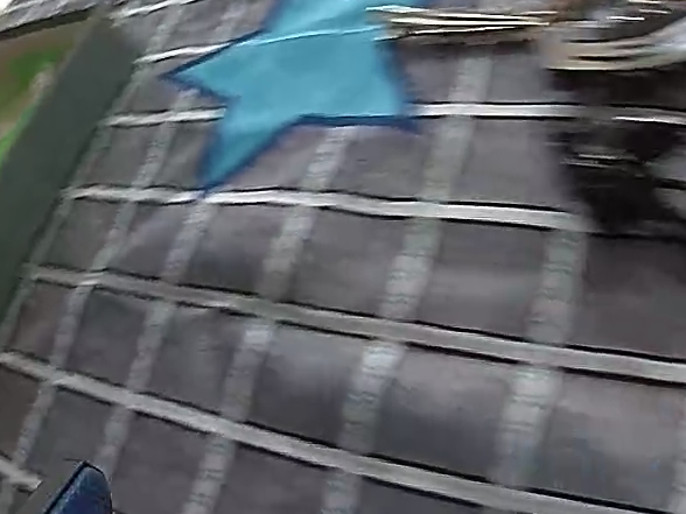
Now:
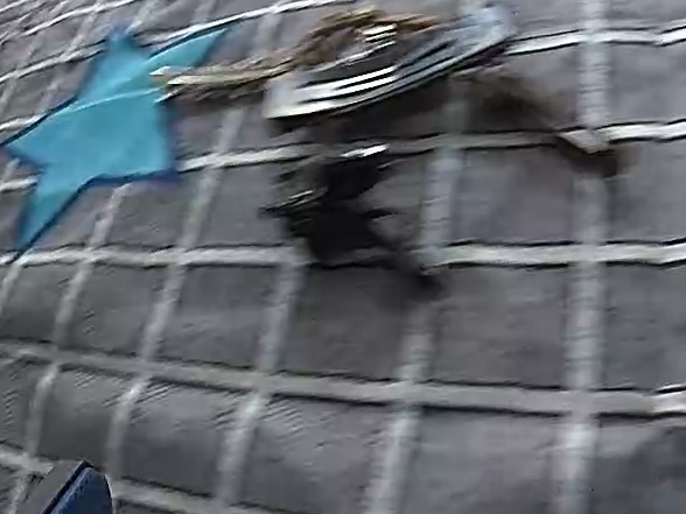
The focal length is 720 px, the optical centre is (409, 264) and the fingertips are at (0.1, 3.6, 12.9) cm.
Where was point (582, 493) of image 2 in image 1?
out of view
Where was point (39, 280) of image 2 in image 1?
[238, 223]
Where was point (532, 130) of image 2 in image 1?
out of view
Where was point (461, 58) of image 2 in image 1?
out of view
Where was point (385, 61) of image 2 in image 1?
[657, 27]
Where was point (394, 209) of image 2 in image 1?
[684, 182]
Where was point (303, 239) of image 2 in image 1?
[588, 205]
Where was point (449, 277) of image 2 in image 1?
out of view
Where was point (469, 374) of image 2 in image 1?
out of view
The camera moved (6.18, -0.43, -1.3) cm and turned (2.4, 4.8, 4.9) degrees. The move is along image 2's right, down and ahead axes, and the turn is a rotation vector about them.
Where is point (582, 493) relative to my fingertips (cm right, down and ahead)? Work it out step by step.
In image 1: out of view, so can't triangulate
Depth ≈ 15.0 cm
Right of the camera ≈ 3.8 cm
Down from the camera ≈ 5.1 cm
From the fingertips = (right, down, depth) − fingertips = (3.8, 5.1, 15.0) − (0.1, 3.6, 12.9) = (3.7, 1.5, 2.1) cm
Would the fingertips close on that exact spot? no
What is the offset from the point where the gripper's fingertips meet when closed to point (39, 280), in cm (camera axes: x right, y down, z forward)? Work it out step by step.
In image 1: (238, 223)
Lens distortion: too large to triangulate
Depth ≈ 24.7 cm
Right of the camera ≈ -14.0 cm
Down from the camera ≈ 0.6 cm
From the fingertips = (right, down, depth) − fingertips = (-14.0, 0.6, 24.7) − (0.1, 3.6, 12.9) = (-14.1, -3.0, 11.8) cm
Would the fingertips close on that exact spot? no
